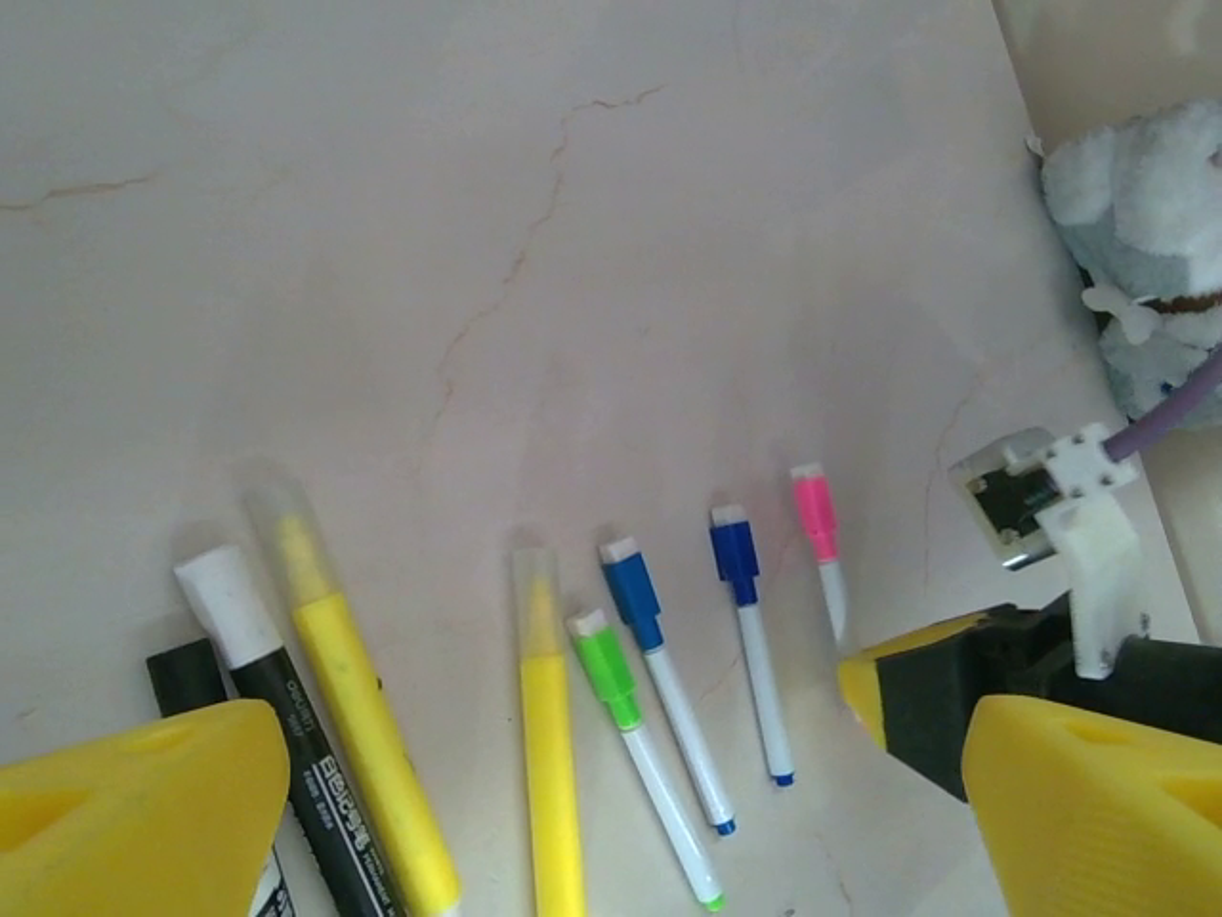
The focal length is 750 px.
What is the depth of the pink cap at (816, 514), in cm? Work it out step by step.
Actual span ≈ 4.3 cm
Edges: (805, 467), (828, 560)
Span in the image = √((828 − 805)² + (560 − 467)²) = 96 px
Distance = focal length × actual span ÷ span in the image = 750 × 4.3 ÷ 96 = 33.6 cm
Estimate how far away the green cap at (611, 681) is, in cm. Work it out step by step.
Actual span ≈ 4.4 cm
Edges: (585, 614), (631, 729)
Span in the image = √((631 − 585)² + (729 − 614)²) = 124 px
Distance = focal length × actual span ÷ span in the image = 750 × 4.4 ÷ 124 = 26.6 cm
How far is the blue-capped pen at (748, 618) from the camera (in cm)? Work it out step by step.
Actual span ≈ 11.2 cm
Edges: (724, 507), (786, 785)
Span in the image = √((786 − 724)² + (785 − 507)²) = 285 px
Distance = focal length × actual span ÷ span in the image = 750 × 11.2 ÷ 285 = 29.5 cm
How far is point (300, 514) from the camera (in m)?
0.216
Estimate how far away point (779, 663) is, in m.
0.315
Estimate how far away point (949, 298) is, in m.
0.460
